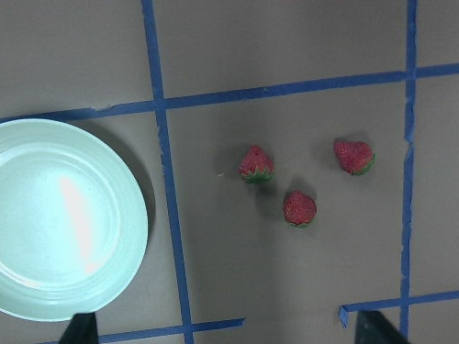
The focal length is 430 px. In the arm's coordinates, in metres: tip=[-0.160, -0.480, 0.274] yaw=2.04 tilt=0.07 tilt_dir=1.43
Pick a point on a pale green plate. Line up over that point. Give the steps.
Pale green plate: pixel (41, 220)
Where the gripper would land: (196, 190)
Offset right in the picture ~ -0.153 m
Offset up in the picture ~ -0.026 m
Picture right, in the arm's axes = (cos(yaw), sin(yaw)) = (cos(2.04), sin(2.04)) = (-0.452, 0.892)
Picture up, in the arm's axes = (-sin(yaw), cos(yaw)) = (-0.892, -0.452)
Move = offset right * picture right + offset up * picture up = -0.153 * (-0.452, 0.892) + (-0.026) * (-0.892, -0.452) = (0.092, -0.125) m
New position = tip + move = (-0.160, -0.480) + (0.092, -0.125) = (-0.068, -0.605) m
Length of the move = sqrt(0.092**2 + (-0.125)**2) = 0.155 m
Lined up before moving (within 0.02 m)? 0.155 >= 0.02, so no
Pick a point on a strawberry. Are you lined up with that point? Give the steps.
Strawberry: pixel (355, 156)
Where the gripper would land: (196, 190)
Offset right in the picture ~ 0.147 m
Offset up in the picture ~ 0.033 m
Picture right, in the arm's axes = (cos(yaw), sin(yaw)) = (cos(2.04), sin(2.04)) = (-0.452, 0.892)
Picture up, in the arm's axes = (-sin(yaw), cos(yaw)) = (-0.892, -0.452)
Move = offset right * picture right + offset up * picture up = 0.147 * (-0.452, 0.892) + 0.033 * (-0.892, -0.452) = (-0.096, 0.116) m
New position = tip + move = (-0.160, -0.480) + (-0.096, 0.116) = (-0.256, -0.364) m
Length of the move = sqrt((-0.096)**2 + 0.116**2) = 0.151 m
Lined up (within 0.02 m)? 0.151 >= 0.02, so no
